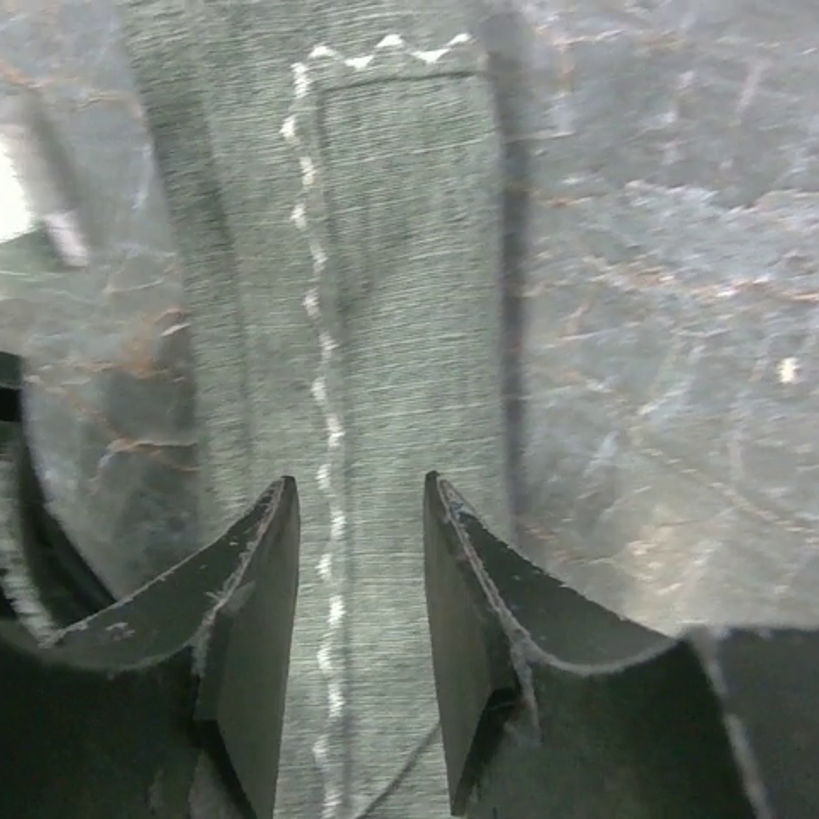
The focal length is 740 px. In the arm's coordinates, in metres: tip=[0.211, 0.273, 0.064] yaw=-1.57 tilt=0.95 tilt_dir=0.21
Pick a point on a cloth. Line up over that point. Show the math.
Cloth: at (325, 118)
Going straight down, the gripper lands at: (405, 482)
Error right in the picture ≈ -0.017 m
Error up in the picture ≈ 0.090 m
Picture right, in the arm's axes = (cos(yaw), sin(yaw)) = (cos(-1.57), sin(-1.57)) = (0.001, -1.000)
Picture up, in the arm's axes = (-sin(yaw), cos(yaw)) = (1.000, 0.001)
Move = error right * picture right + error up * picture up = -0.017 * (0.001, -1.000) + 0.090 * (1.000, 0.001) = (0.090, 0.017) m
Goal = tip + move = (0.211, 0.273) + (0.090, 0.017) = (0.301, 0.290) m
Distance to move = sqrt(0.090^2 + 0.017^2) = 0.092 m
Lined up to begin with (within 0.02 m)? 0.092 >= 0.02, so no
